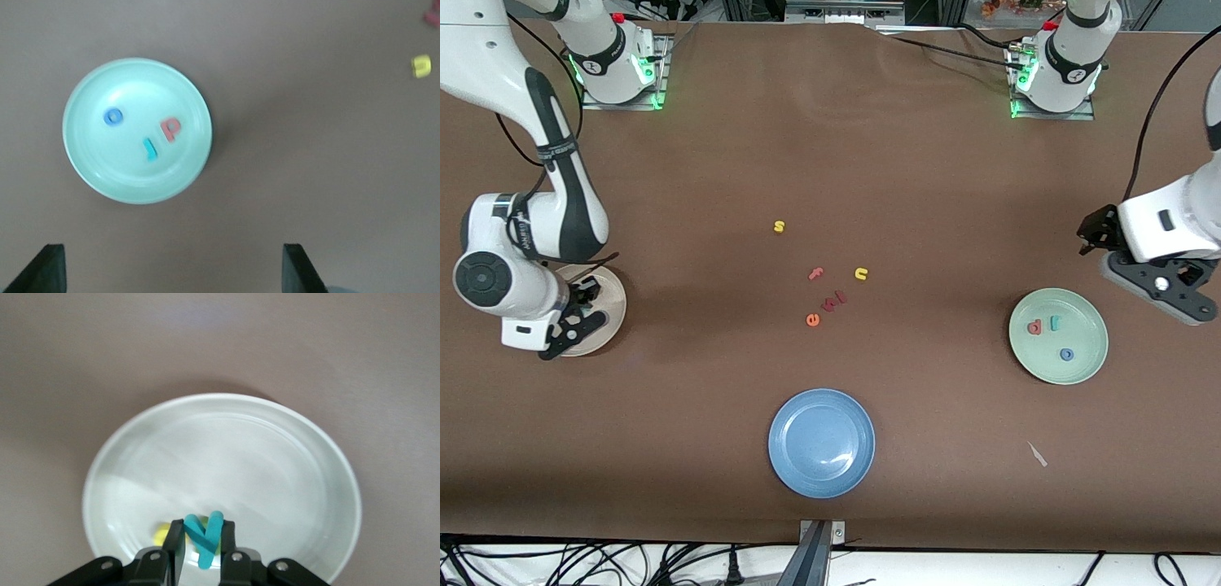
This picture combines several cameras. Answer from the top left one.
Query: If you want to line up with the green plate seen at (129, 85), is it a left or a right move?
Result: left
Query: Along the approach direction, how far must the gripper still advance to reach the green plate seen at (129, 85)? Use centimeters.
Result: 34.3
